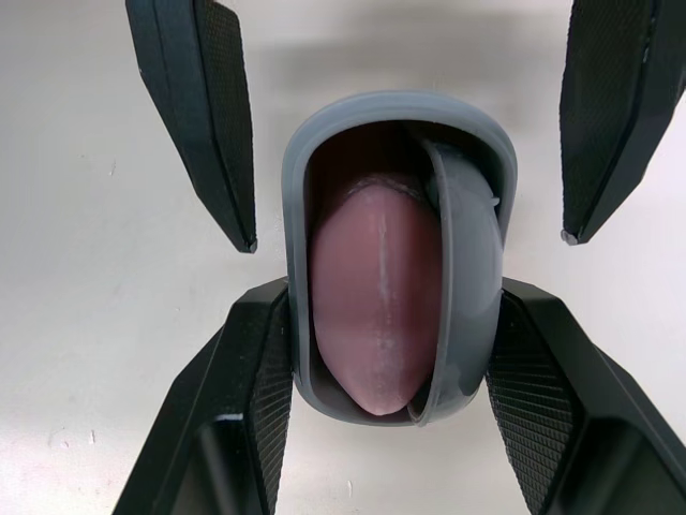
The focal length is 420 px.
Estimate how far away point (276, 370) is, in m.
0.070
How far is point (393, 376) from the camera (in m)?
0.070
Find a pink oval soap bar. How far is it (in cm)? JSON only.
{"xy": [375, 251], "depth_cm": 6.8}
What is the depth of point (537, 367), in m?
0.065
